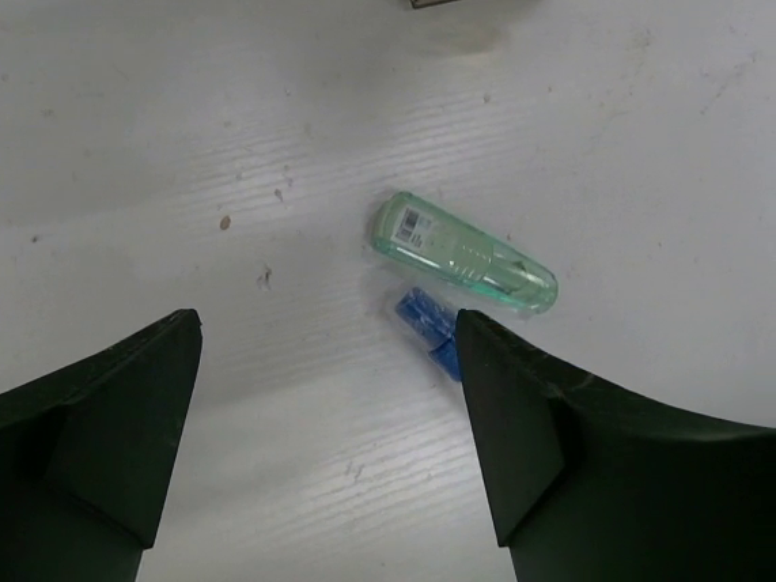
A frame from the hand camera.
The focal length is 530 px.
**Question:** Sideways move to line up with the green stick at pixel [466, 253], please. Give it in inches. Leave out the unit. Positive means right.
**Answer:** 2.2

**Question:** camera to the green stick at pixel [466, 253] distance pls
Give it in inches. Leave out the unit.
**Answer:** 8.6

